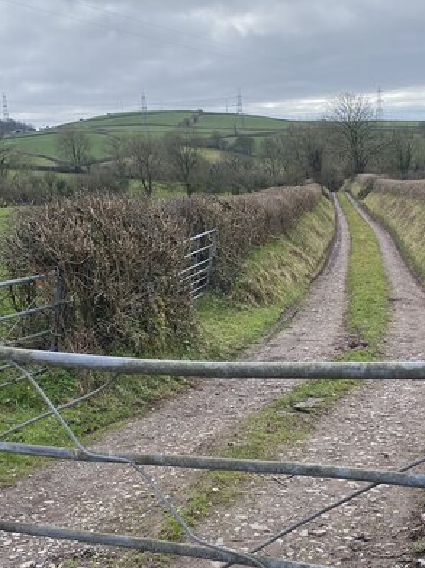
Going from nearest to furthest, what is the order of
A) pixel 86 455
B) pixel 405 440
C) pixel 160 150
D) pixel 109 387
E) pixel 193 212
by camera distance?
pixel 86 455 < pixel 405 440 < pixel 109 387 < pixel 193 212 < pixel 160 150

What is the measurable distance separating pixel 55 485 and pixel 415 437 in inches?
145

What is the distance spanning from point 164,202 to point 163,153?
3413 cm

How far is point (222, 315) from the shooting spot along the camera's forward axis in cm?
1484

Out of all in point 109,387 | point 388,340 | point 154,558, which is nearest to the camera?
point 154,558

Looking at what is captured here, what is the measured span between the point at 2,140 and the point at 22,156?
7.52 ft

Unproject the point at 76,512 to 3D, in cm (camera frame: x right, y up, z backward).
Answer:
(-113, -189, -601)

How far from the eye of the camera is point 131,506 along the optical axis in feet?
19.7

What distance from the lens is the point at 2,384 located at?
8.86 m

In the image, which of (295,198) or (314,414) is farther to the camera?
(295,198)

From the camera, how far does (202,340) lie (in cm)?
1175

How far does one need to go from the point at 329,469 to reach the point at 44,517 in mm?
4265

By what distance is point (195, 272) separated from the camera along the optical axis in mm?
14718

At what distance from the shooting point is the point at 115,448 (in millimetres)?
7644

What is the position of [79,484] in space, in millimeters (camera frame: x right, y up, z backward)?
(-1209, -1819, -6586)

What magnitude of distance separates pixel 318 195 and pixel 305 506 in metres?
38.9

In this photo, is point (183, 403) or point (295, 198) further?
point (295, 198)

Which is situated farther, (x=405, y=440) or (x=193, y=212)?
(x=193, y=212)

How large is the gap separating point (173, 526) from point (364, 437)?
111 inches

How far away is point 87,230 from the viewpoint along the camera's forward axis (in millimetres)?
10049

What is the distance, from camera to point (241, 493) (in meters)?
6.27

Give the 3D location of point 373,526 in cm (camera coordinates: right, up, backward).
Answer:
(124, -186, -551)

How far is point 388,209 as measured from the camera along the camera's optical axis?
42.8 metres
